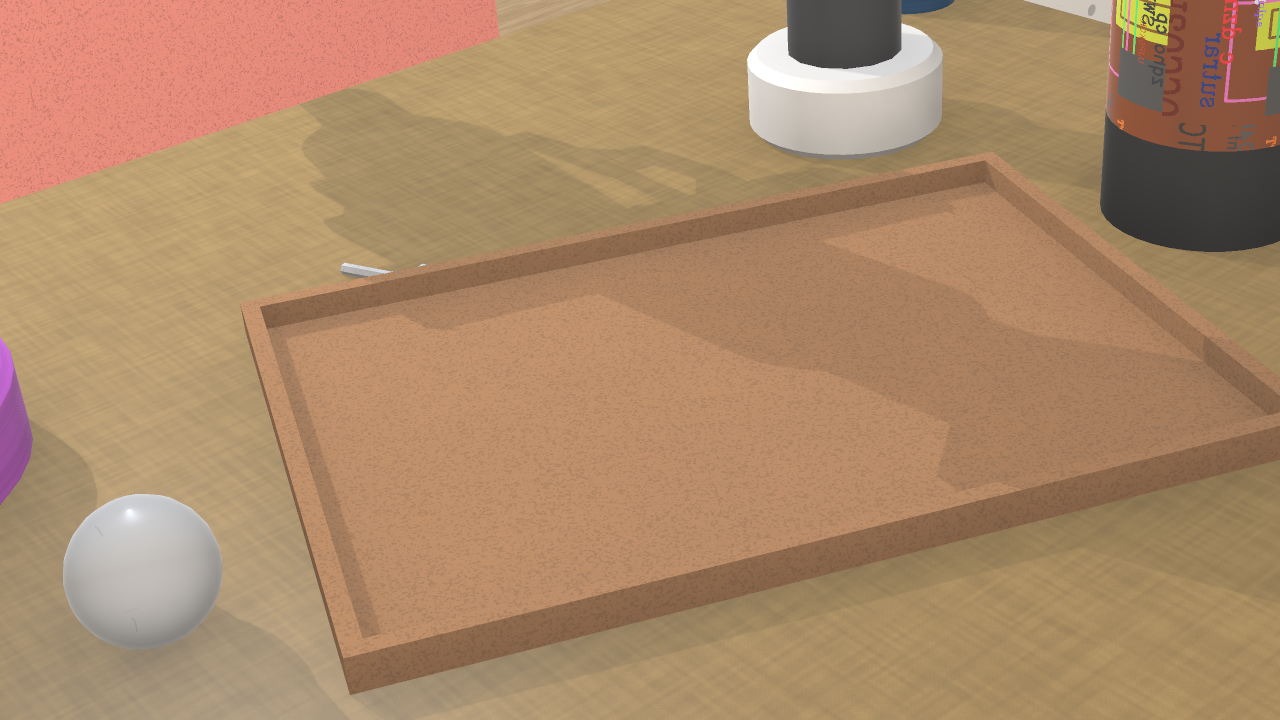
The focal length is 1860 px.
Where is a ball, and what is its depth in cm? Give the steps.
Position in the image: (142, 571)
Opposite edges: (63, 572), (221, 572)
Size in the image = 221 - 63 = 158 px
True size ~ 4.2 cm
Distance from the camera = focal length * true size / size in the image = 1860 * 4.2 / 158 = 49.4 cm
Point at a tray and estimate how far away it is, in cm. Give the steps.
Position in the image: (727, 408)
Opposite edges: (294, 499), (1156, 280)
Size in the image = sqrt((1156 - 294)**2 + (499 - 280)**2) = 889 px
True size ~ 30.1 cm
Distance from the camera = focal length * true size / size in the image = 1860 * 30.1 / 889 = 63.0 cm
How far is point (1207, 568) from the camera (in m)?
0.52
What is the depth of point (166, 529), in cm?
50.2
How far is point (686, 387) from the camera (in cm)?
61.8
